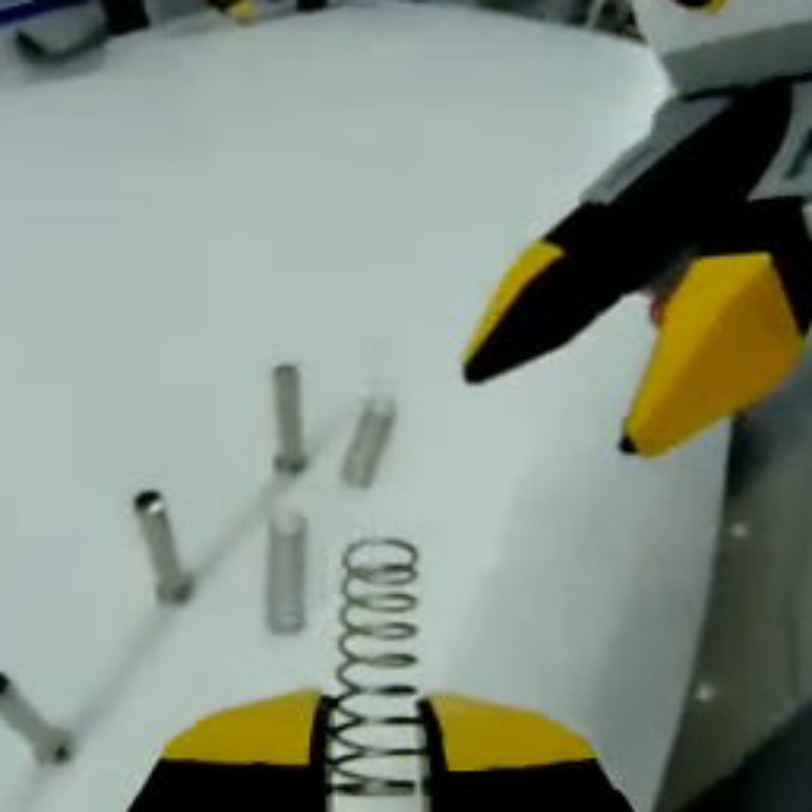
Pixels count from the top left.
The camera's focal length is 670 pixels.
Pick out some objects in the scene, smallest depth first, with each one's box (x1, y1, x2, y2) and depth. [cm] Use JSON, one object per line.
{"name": "metal bolt", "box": [133, 490, 193, 603], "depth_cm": 25.2}
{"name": "metal bolt", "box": [272, 363, 306, 474], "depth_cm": 28.5}

